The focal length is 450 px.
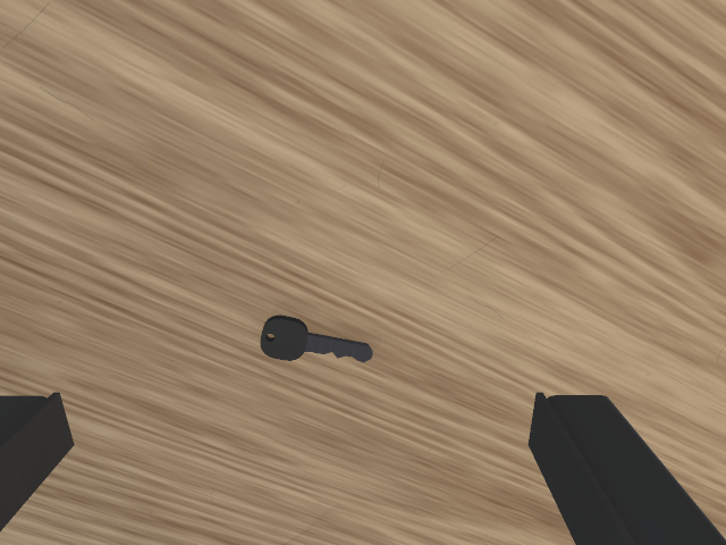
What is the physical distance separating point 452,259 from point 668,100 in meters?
0.101

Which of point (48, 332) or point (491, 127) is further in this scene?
point (48, 332)

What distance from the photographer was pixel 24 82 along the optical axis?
16.3 centimetres

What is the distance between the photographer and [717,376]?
0.220 metres

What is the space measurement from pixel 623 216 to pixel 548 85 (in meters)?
0.064

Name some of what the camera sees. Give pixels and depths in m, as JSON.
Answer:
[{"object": "key", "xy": [303, 341], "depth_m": 0.201}]

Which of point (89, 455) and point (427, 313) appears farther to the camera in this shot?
point (89, 455)

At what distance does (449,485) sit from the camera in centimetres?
23.8

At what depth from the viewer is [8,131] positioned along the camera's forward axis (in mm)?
169

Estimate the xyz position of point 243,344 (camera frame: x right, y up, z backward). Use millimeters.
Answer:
(-54, -32, -204)

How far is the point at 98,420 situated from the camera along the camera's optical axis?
0.216 m

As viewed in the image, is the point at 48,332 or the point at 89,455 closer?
the point at 48,332

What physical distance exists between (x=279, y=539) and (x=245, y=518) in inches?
0.93

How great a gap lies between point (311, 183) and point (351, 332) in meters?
0.068

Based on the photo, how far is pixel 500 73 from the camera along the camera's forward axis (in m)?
0.168

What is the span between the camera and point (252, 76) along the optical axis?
0.166 metres

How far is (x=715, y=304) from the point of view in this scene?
0.206 meters

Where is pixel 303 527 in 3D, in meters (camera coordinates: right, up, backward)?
(-0.032, -0.138, -0.245)
